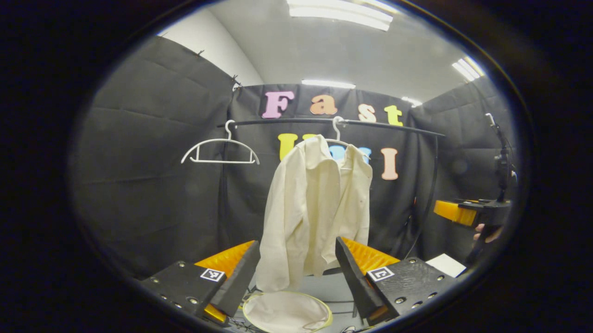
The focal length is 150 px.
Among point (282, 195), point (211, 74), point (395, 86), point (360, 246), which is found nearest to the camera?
point (360, 246)

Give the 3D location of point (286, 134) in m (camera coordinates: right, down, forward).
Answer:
(-0.085, -0.332, 1.244)

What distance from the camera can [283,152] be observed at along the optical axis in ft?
4.040

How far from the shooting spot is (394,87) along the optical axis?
2.008 m

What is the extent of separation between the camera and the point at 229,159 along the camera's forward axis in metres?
1.245

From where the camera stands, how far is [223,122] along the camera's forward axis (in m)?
1.254

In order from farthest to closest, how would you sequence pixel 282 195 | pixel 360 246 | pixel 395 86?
pixel 395 86, pixel 282 195, pixel 360 246

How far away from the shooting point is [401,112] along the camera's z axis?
3.556ft

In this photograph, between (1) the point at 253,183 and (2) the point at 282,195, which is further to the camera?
(1) the point at 253,183

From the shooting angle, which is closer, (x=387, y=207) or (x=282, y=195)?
(x=282, y=195)

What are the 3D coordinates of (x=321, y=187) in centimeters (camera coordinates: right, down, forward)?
(7.6, 6.3, 43.4)

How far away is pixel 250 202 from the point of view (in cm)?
122.5

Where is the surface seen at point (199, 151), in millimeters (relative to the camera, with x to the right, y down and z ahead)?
(-762, -154, 986)

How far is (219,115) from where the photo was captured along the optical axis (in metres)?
1.182

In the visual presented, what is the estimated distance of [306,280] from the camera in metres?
1.005

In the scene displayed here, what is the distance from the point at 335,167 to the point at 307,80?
3.056 metres

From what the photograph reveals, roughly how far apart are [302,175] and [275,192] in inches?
3.60

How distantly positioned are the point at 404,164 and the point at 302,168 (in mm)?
1169

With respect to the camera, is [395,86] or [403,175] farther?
[395,86]

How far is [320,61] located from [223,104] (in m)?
1.954

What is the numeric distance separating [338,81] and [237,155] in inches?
102.27

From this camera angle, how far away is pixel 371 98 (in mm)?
1144

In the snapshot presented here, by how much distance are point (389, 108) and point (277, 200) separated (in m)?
1.405
